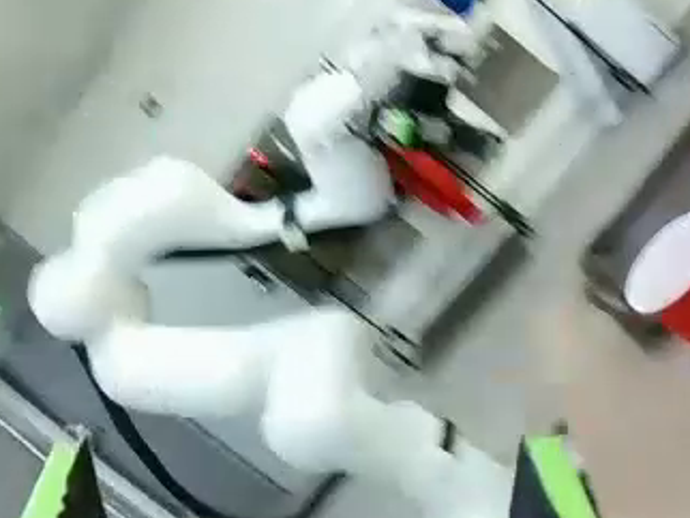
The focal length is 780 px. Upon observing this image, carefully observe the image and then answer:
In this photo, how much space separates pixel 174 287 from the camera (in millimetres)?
4541

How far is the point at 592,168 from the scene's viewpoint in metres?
4.175

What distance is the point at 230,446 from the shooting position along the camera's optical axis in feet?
15.247

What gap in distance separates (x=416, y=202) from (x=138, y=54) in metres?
1.781

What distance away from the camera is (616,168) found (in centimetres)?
388.0

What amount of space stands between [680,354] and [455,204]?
3.766 meters

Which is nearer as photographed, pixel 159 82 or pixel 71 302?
pixel 71 302

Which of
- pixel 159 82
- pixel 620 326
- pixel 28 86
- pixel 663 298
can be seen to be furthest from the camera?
pixel 159 82

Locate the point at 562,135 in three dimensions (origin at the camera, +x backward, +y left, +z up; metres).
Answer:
(-4.344, -1.263, 0.702)

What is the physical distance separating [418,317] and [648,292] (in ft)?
13.302

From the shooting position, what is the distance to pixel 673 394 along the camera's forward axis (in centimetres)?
64.8

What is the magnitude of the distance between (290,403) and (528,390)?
2.401 metres

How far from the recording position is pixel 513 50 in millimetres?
4194

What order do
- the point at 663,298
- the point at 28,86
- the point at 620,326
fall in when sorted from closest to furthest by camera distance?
the point at 663,298 < the point at 620,326 < the point at 28,86

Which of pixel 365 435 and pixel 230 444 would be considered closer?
pixel 365 435

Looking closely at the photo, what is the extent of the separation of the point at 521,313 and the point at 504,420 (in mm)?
759

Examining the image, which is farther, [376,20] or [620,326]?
[376,20]

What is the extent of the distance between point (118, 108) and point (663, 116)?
295.1 cm

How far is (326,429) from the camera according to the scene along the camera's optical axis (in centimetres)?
86.1

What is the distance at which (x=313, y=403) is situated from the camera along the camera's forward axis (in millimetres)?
863

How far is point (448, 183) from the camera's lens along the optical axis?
4380mm

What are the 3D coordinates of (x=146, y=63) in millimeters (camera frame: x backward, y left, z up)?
(-4105, 1090, 1083)

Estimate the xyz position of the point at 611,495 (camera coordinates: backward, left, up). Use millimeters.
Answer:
(-636, -235, -208)
